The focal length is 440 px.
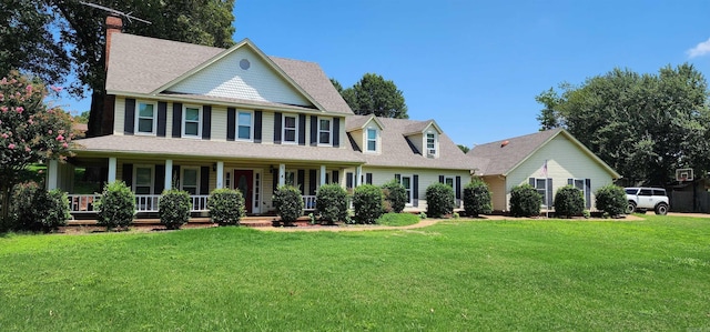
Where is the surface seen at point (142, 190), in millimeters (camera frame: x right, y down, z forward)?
(-9117, 1047, 18906)

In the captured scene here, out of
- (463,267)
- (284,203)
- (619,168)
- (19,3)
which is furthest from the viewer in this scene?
(619,168)

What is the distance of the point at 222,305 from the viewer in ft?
20.1

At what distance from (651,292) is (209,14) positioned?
31.8m

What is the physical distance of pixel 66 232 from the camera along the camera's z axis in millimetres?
14469

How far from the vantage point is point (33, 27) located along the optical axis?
25.8 m

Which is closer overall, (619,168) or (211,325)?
(211,325)

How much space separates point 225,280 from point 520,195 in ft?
66.3

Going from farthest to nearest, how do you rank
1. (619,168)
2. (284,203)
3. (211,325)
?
(619,168) > (284,203) > (211,325)

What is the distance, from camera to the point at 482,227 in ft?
59.1

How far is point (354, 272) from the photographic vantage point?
8.45 m

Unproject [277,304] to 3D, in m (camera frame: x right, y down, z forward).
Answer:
(-1.09, 1.97, 6.25)

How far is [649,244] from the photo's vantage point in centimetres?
1362

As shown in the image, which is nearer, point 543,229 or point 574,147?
point 543,229

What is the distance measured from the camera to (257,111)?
20141 mm

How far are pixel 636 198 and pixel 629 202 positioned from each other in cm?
51

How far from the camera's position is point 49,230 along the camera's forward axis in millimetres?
14352

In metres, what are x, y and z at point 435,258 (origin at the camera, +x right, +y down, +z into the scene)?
(1.86, 2.13, 10.18)

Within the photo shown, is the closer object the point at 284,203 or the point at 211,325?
the point at 211,325

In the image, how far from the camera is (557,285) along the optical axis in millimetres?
7809

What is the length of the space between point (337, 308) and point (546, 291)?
3.67 m

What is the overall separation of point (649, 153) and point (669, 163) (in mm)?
2587

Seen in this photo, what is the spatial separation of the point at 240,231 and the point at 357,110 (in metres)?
41.6
